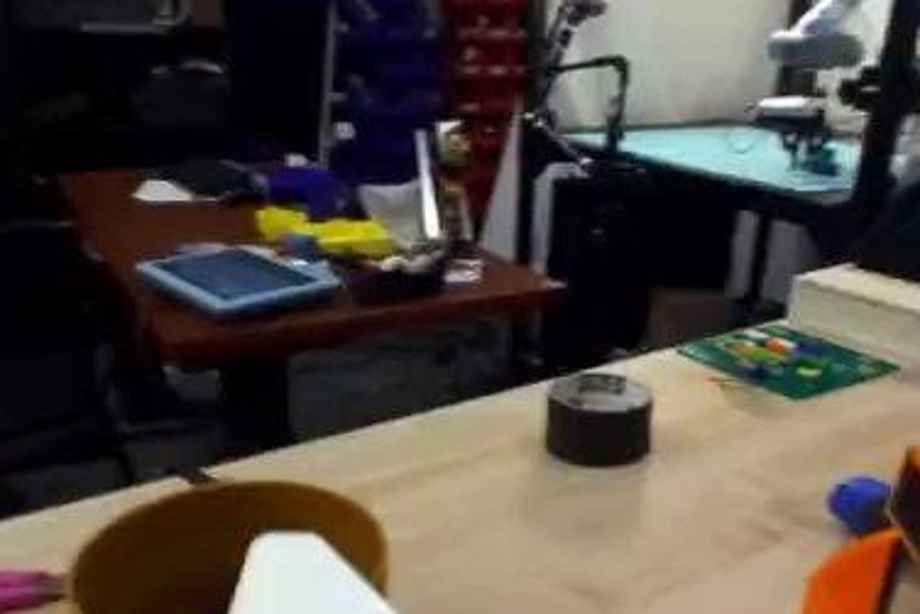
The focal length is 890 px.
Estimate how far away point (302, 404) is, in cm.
310.5
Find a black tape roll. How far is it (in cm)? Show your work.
Position in the image: (600, 404)
Edges: (546, 420), (649, 420)
Size in pixels = 649 − 546 = 103 px
True size ≈ 8.0 cm
Depth = focal length × true size ÷ size in pixels = 890 × 8.0 ÷ 103 = 69.1 cm
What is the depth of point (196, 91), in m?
3.564
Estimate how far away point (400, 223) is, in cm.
178.8
